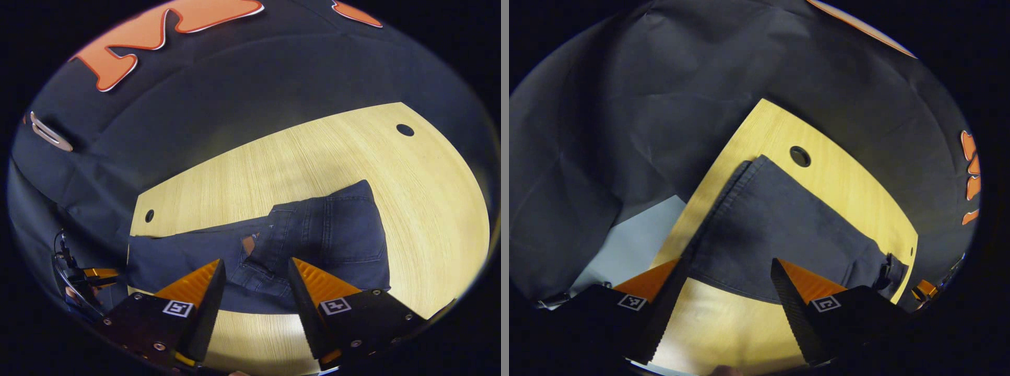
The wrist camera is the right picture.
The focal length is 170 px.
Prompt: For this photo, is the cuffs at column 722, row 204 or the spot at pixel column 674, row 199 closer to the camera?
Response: cuffs at column 722, row 204

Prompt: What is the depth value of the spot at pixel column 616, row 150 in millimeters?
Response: 405

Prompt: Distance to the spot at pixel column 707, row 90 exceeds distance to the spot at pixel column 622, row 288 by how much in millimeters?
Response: 308

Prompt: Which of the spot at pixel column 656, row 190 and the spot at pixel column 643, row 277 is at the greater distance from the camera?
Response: spot at pixel column 656, row 190

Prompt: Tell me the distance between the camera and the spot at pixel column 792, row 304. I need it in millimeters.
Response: 80

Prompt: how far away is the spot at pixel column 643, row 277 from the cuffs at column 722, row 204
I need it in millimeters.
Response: 152

